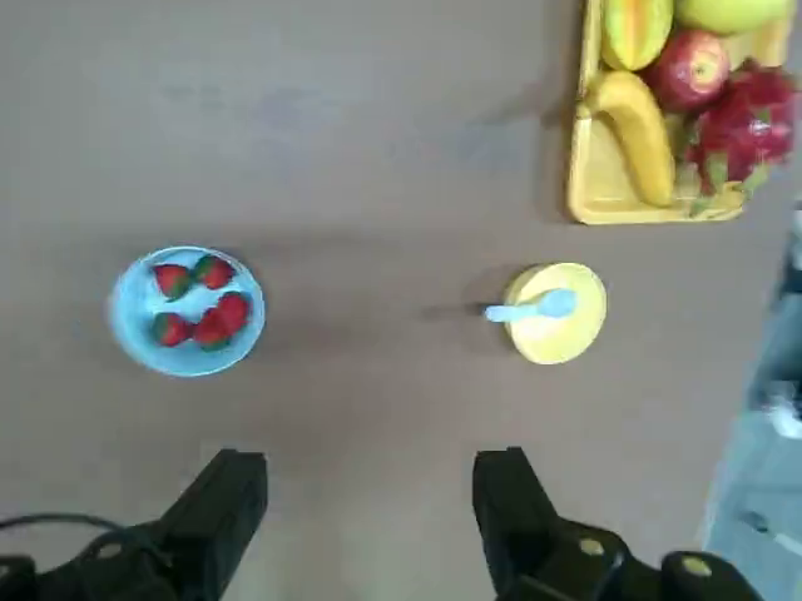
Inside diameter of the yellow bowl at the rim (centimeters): 10.8
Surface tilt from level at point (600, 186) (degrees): 2
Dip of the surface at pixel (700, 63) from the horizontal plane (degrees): 9
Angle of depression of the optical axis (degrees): 67
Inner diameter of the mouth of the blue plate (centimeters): 11.2
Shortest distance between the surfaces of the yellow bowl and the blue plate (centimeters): 25.6
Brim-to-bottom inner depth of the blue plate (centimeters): 3.8
